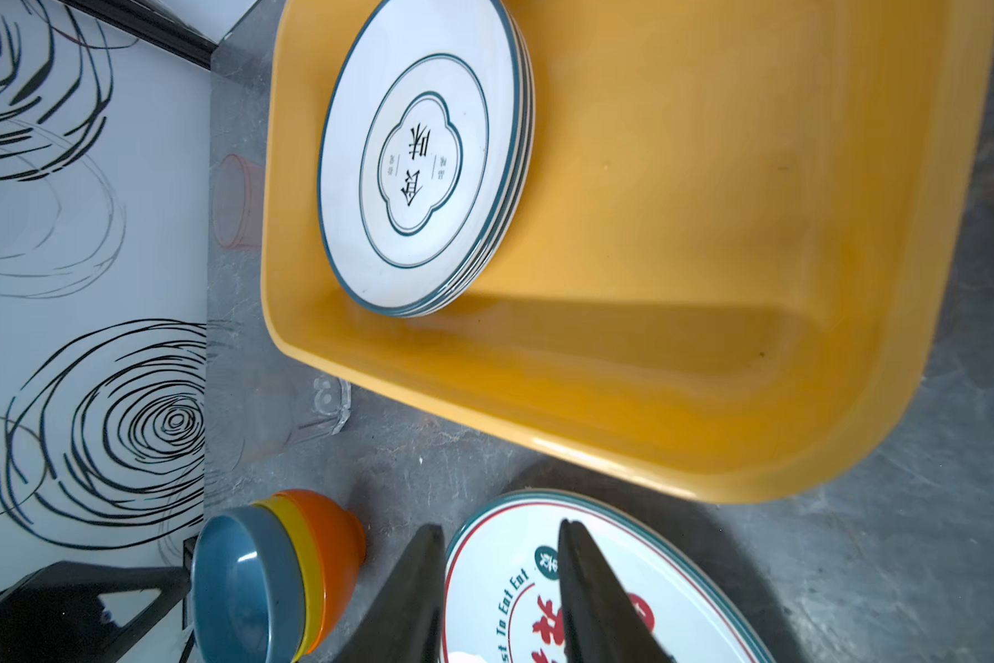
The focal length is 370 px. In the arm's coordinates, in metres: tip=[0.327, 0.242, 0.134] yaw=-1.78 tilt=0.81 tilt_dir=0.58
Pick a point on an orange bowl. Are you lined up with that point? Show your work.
Orange bowl: at (334, 525)
Spot straight below the gripper: (635, 444)
Offset right in the picture ≈ -0.224 m
Offset up in the picture ≈ -0.080 m
Picture right, in the arm's axes = (cos(yaw), sin(yaw)) = (cos(-1.78), sin(-1.78)) = (-0.208, -0.978)
Picture up, in the arm's axes = (-sin(yaw), cos(yaw)) = (0.978, -0.208)
Move = offset right * picture right + offset up * picture up = -0.224 * (-0.208, -0.978) + (-0.080) * (0.978, -0.208) = (-0.032, 0.236) m
Target = tip + move = (0.327, 0.242) + (-0.032, 0.236) = (0.295, 0.478) m
Distance to move = sqrt((-0.032)^2 + 0.236^2) = 0.238 m
Lined up (within 0.02 m)? 0.238 >= 0.02, so no
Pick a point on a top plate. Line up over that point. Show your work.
Top plate: at (423, 118)
Spot straight below the gripper: (635, 444)
Offset right in the picture ≈ -0.121 m
Offset up in the picture ≈ 0.190 m
Picture right, in the arm's axes = (cos(yaw), sin(yaw)) = (cos(-1.78), sin(-1.78)) = (-0.208, -0.978)
Picture up, in the arm's axes = (-sin(yaw), cos(yaw)) = (0.978, -0.208)
Move = offset right * picture right + offset up * picture up = -0.121 * (-0.208, -0.978) + 0.190 * (0.978, -0.208) = (0.211, 0.079) m
Target = tip + move = (0.327, 0.242) + (0.211, 0.079) = (0.538, 0.321) m
Distance to move = sqrt(0.211^2 + 0.079^2) = 0.225 m
Lined up before the move (within 0.02 m)? 0.225 >= 0.02, so no
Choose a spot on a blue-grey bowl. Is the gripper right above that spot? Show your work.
Blue-grey bowl: at (248, 597)
Spot straight below the gripper: (635, 444)
Offset right in the picture ≈ -0.278 m
Offset up in the picture ≈ -0.132 m
Picture right, in the arm's axes = (cos(yaw), sin(yaw)) = (cos(-1.78), sin(-1.78)) = (-0.208, -0.978)
Picture up, in the arm's axes = (-sin(yaw), cos(yaw)) = (0.978, -0.208)
Move = offset right * picture right + offset up * picture up = -0.278 * (-0.208, -0.978) + (-0.132) * (0.978, -0.208) = (-0.071, 0.299) m
Target = tip + move = (0.327, 0.242) + (-0.071, 0.299) = (0.256, 0.541) m
Distance to move = sqrt((-0.071)^2 + 0.299^2) = 0.307 m
Lined up (within 0.02 m)? 0.307 >= 0.02, so no
